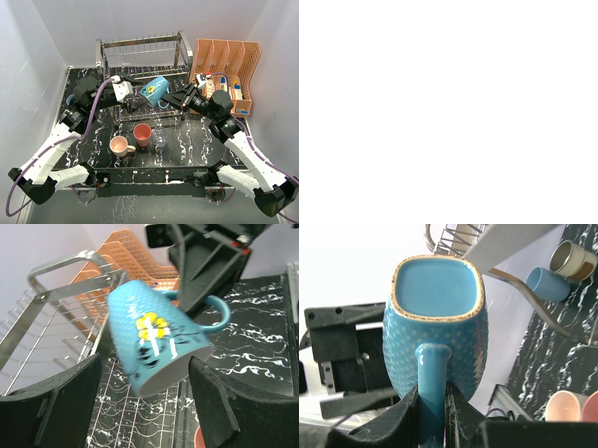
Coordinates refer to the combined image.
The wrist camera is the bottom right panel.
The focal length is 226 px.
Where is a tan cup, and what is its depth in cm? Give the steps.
Position in the image: (572, 258)
Edge pixels: (554, 252), (592, 273)
Size in pixels = sqrt((592 - 554)^2 + (273 - 252)^2) = 43 px
Actual size ≈ 10.8 cm
Distance = focal length * actual size / size in pixels = 226 * 10.8 / 43 = 56.8 cm
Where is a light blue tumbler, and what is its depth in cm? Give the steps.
Position in the image: (546, 283)
Edge pixels: (528, 276), (567, 296)
Size in pixels = sqrt((567 - 528)^2 + (296 - 276)^2) = 44 px
Actual size ≈ 11.8 cm
Distance = focal length * actual size / size in pixels = 226 * 11.8 / 44 = 60.6 cm
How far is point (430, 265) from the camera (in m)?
0.13
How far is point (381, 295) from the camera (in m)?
0.71
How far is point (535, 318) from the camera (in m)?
0.74
